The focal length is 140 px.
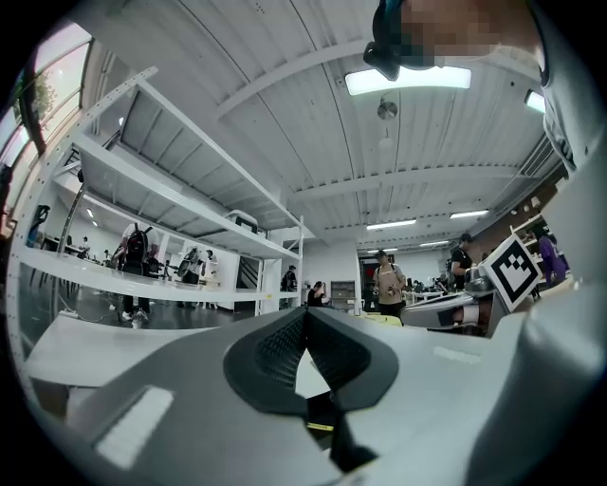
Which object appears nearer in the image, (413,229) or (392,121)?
(392,121)

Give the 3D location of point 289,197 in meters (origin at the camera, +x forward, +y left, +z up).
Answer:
(2.762, 0.296, 0.831)

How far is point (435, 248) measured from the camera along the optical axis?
467.9 centimetres

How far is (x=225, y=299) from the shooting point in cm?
70.2

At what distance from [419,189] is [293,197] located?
259.1cm

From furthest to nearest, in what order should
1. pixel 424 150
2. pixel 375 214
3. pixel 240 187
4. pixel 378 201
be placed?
pixel 375 214
pixel 378 201
pixel 424 150
pixel 240 187

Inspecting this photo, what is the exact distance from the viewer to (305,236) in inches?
188.97

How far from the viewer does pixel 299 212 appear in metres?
3.216

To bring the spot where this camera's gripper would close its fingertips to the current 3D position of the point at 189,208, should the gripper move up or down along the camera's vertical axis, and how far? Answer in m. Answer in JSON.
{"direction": "up", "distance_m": 0.202}

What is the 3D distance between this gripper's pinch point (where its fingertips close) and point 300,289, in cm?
154.1

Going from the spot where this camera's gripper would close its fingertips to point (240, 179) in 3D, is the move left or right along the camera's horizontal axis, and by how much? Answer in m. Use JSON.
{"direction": "left", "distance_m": 0.505}

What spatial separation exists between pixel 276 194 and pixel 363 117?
1.652 metres

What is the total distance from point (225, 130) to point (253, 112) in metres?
0.386

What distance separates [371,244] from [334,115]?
15.813ft

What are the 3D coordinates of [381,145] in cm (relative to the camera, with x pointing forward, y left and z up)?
(135.9, -89.2, 108.9)

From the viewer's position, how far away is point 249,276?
4.750 meters

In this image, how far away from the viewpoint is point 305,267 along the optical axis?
5207mm

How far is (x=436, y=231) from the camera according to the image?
412.8 cm

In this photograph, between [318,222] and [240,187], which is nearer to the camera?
[240,187]

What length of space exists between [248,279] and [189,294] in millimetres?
4601

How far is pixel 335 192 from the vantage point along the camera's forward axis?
2.445m

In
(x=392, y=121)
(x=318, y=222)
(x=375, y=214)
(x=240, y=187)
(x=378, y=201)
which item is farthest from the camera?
(x=318, y=222)

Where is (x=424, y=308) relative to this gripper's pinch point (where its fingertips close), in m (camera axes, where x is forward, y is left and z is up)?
(0.026, -0.140, -0.031)

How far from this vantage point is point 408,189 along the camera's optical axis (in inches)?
94.81

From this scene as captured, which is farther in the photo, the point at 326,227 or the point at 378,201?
the point at 326,227

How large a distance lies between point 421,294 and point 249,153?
200.75 inches

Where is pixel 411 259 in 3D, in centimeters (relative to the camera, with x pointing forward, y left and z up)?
(496.4, -430.3, -80.9)
